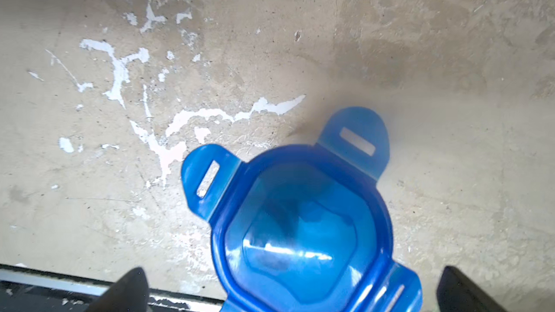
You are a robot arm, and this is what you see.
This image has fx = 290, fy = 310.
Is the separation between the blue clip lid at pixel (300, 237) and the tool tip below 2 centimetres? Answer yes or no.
No.
